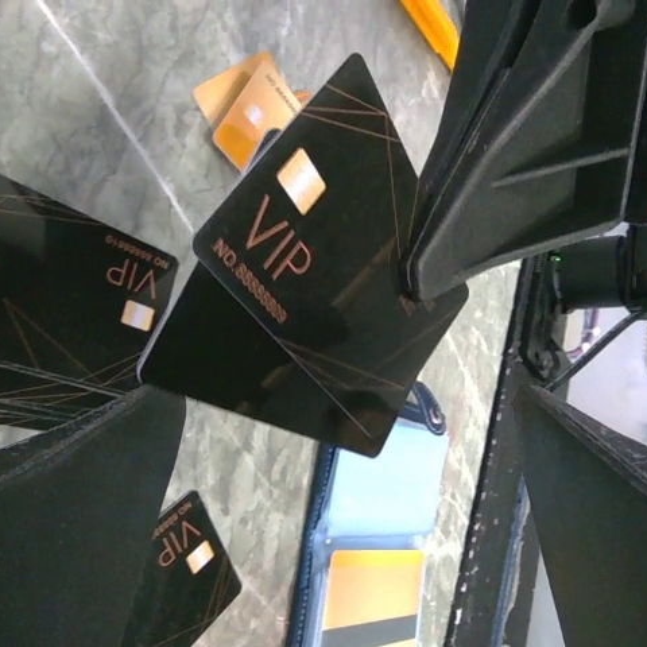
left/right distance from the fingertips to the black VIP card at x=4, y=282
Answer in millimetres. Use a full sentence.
The side-to-side move that centers the gripper on the black VIP card at x=4, y=282 is 104 millimetres left.

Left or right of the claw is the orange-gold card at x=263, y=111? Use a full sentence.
Measured against the claw, the orange-gold card at x=263, y=111 lies left.

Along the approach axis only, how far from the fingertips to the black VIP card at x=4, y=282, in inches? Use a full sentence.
Along the gripper's pointing direction, the black VIP card at x=4, y=282 lies ahead of the fingertips by 1.5 inches.

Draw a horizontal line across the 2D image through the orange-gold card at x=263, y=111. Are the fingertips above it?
No.

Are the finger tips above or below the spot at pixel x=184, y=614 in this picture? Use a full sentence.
In the picture, the finger tips are above the spot at pixel x=184, y=614.

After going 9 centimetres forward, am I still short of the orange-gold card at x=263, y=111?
Yes.

